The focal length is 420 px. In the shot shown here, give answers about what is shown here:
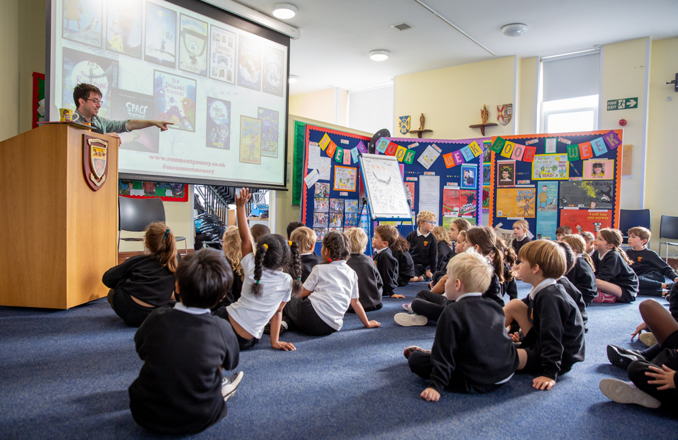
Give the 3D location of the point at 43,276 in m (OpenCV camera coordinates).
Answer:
(-2.06, 0.40, 2.90)

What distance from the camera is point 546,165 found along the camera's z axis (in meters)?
6.15

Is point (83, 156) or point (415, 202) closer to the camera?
point (83, 156)

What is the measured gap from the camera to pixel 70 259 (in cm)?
287

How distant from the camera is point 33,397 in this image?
1681 mm

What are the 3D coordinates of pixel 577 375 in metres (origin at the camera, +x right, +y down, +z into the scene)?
(1.21, 0.79, 2.11)

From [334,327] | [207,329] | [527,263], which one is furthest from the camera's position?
[334,327]

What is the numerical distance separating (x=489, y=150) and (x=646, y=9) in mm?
2739

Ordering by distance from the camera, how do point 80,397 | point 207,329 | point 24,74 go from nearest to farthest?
point 207,329, point 80,397, point 24,74

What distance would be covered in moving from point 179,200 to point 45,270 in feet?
7.61

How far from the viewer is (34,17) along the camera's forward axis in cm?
442

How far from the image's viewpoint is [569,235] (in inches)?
145

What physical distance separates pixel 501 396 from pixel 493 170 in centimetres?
521

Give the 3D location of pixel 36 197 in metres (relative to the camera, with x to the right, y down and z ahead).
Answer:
(-2.12, -0.16, 2.91)

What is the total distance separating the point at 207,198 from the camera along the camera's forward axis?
6.40 m

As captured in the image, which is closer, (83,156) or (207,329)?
(207,329)

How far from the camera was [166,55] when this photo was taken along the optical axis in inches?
177

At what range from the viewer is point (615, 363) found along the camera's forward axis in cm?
222

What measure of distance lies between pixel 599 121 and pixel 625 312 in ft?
14.0

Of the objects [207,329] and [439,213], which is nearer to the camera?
[207,329]

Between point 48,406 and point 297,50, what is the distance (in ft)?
21.8

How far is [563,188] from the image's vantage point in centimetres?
605

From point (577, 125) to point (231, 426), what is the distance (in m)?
7.34
